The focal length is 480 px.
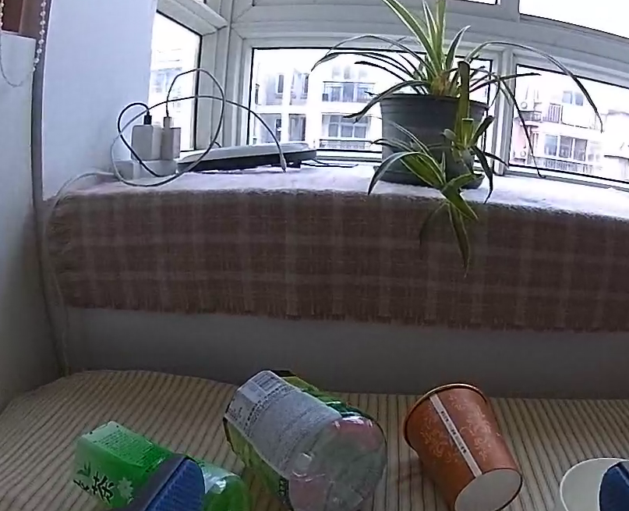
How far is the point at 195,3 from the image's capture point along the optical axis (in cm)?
89.5

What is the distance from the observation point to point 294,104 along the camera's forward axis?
1.239 m

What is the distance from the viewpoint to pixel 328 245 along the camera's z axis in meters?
0.479

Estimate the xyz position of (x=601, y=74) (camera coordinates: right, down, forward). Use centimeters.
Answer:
(73.2, -51.8, 105.8)

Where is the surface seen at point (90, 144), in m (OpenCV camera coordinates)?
(-0.316, -0.161, 0.609)

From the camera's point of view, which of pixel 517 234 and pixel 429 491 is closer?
pixel 429 491

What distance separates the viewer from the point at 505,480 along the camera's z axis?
10.65 inches

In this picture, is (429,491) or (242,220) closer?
(429,491)

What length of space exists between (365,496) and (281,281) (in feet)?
0.821

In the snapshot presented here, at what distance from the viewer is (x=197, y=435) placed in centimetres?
38.8

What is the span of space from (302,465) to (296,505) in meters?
0.029

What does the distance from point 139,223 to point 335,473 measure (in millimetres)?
346

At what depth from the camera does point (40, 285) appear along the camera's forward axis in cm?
52.8

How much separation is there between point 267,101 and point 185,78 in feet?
0.803

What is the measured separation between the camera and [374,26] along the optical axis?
1.101 metres

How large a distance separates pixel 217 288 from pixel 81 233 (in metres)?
0.178

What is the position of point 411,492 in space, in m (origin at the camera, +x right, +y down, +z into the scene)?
(0.067, 0.171, 0.314)

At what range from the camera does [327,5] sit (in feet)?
3.619

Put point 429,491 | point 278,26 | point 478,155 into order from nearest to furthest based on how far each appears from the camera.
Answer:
point 429,491, point 478,155, point 278,26

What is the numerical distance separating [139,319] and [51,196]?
0.194 metres

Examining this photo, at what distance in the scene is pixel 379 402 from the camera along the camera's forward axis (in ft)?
1.452

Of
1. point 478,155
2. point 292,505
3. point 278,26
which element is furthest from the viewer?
point 278,26

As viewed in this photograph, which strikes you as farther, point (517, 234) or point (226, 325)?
point (226, 325)
